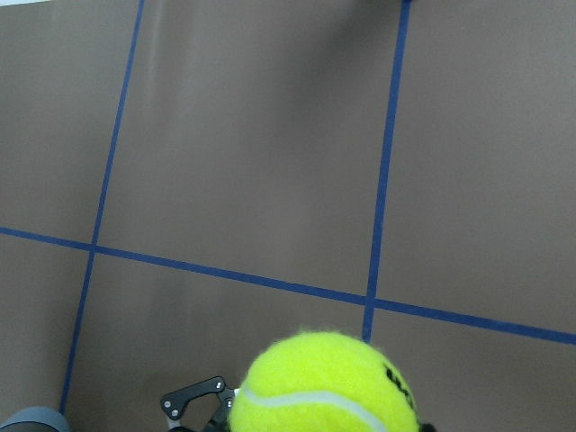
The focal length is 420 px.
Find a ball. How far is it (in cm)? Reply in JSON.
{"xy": [320, 382], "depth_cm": 13.8}
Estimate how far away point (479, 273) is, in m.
0.414
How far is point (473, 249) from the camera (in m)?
0.418
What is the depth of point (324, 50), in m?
0.509
